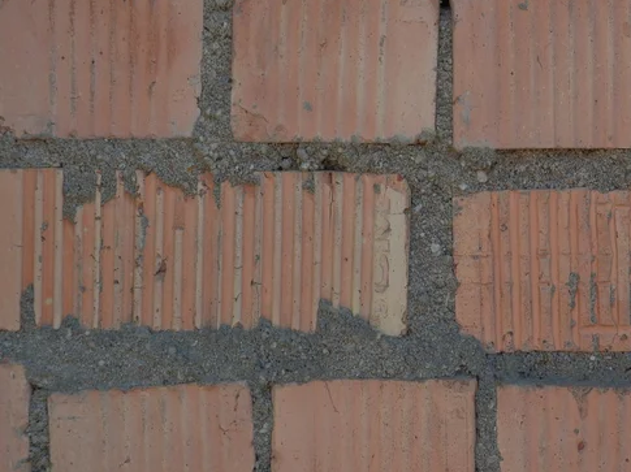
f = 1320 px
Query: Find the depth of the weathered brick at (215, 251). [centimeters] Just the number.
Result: 76.0
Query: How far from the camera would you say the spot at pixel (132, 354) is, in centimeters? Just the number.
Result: 76.1
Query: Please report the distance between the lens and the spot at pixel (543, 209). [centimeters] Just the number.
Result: 76.4
